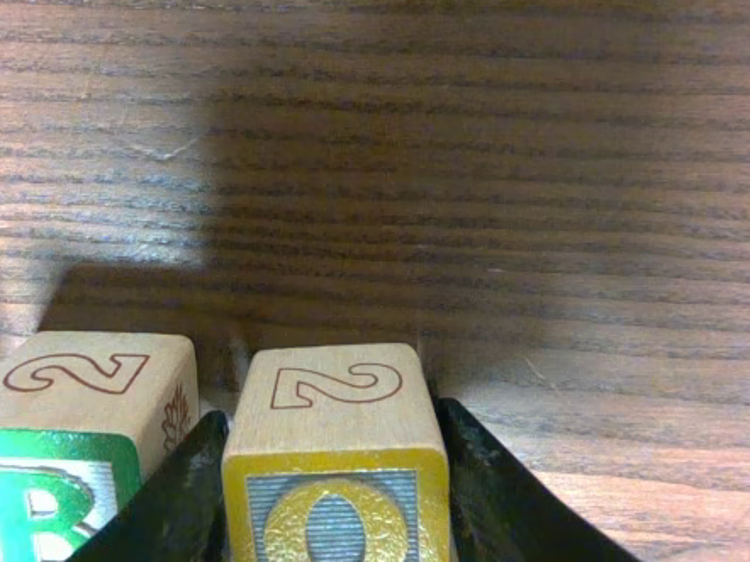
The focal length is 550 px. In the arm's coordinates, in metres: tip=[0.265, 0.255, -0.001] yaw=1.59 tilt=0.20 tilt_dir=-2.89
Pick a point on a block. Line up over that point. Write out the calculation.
Block: pixel (335, 454)
Going straight down, the gripper lands at: (319, 456)
Error right in the picture ≈ 0.003 m
Error up in the picture ≈ 0.014 m
Picture right, in the arm's axes = (cos(yaw), sin(yaw)) = (cos(1.59), sin(1.59)) = (-0.019, 1.000)
Picture up, in the arm's axes = (-sin(yaw), cos(yaw)) = (-1.000, -0.019)
Move = error right × picture right + error up × picture up = 0.003 × (-0.019, 1.000) + 0.014 × (-1.000, -0.019) = (-0.014, 0.003) m
Target = tip + move = (0.265, 0.255) + (-0.014, 0.003) = (0.251, 0.258) m
Length of the move = √((-0.014)² + 0.003²) = 0.014 m
Already lined up (within 0.02 m)? 0.014 < 0.02, so yes
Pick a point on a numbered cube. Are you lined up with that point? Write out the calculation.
Numbered cube: pixel (44, 445)
Going straight down, the gripper lands at: (319, 456)
Error right in the picture ≈ -0.035 m
Error up in the picture ≈ 0.015 m
Picture right, in the arm's axes = (cos(yaw), sin(yaw)) = (cos(1.59), sin(1.59)) = (-0.019, 1.000)
Picture up, in the arm's axes = (-sin(yaw), cos(yaw)) = (-1.000, -0.019)
Move = error right × picture right + error up × picture up = -0.035 × (-0.019, 1.000) + 0.015 × (-1.000, -0.019) = (-0.014, -0.035) m
Target = tip + move = (0.265, 0.255) + (-0.014, -0.035) = (0.251, 0.220) m
Length of the move = √((-0.014)² + (-0.035)²) = 0.038 m
Lined up (within 0.02 m)? 0.038 ≥ 0.02, so no
